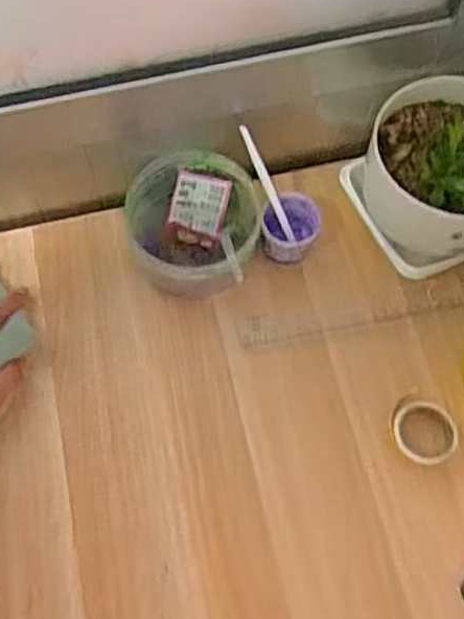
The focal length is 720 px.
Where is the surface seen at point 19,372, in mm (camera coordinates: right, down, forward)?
(-179, 53, 609)

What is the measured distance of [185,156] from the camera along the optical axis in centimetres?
63.5

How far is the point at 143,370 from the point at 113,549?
14.3 centimetres

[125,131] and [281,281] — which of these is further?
[281,281]

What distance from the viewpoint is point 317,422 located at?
0.625 metres

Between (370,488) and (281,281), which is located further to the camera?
(281,281)

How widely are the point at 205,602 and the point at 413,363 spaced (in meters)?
0.257

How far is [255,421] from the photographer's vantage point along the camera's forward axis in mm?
629

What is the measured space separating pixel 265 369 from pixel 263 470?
0.083 m

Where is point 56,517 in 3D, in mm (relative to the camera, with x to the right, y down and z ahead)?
(-140, 163, 592)

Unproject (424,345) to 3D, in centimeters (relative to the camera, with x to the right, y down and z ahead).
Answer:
(16.8, 3.0, 64.9)

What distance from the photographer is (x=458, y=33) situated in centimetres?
57.6

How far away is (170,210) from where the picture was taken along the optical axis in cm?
66.6

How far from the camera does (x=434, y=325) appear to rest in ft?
2.153

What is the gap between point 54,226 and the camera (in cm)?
68.5

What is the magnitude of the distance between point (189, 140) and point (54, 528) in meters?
0.334

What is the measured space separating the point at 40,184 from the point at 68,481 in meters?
0.253

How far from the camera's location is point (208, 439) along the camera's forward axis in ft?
2.044

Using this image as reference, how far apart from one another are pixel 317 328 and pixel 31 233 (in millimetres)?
278

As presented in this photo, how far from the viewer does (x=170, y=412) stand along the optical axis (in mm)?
627
